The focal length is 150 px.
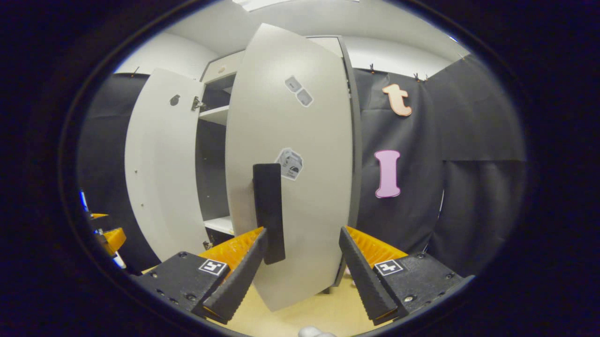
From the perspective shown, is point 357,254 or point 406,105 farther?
point 406,105

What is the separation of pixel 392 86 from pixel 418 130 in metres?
0.393

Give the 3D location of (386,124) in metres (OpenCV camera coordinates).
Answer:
(0.544, -0.344, 0.808)

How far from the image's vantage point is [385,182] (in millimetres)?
844

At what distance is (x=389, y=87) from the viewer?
2.465ft

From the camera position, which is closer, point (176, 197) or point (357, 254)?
point (357, 254)

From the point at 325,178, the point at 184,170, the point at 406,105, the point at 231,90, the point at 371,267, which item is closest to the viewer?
the point at 371,267

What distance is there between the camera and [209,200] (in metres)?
0.500

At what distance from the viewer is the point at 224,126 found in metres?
0.589

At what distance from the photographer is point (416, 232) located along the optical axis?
30.93 inches

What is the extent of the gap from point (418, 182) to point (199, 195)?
3.904ft

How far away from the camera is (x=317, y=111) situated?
28.0 cm

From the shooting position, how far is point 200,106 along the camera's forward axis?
1.308 ft

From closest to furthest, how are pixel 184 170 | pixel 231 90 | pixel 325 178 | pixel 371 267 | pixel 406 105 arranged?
pixel 371 267
pixel 325 178
pixel 184 170
pixel 231 90
pixel 406 105

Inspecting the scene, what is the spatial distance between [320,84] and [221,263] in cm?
36.5

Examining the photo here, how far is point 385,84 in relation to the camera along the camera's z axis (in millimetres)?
762

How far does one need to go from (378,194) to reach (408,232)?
17.63 inches

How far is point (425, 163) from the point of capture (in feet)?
2.432

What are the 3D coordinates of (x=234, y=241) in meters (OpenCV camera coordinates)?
(-0.060, 0.071, 0.111)

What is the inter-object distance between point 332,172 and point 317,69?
273 mm

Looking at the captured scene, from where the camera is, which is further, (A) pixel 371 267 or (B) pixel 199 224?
(B) pixel 199 224

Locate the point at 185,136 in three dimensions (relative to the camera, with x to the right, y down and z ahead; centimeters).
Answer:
(-37.7, -13.0, 36.9)

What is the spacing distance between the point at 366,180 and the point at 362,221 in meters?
0.314
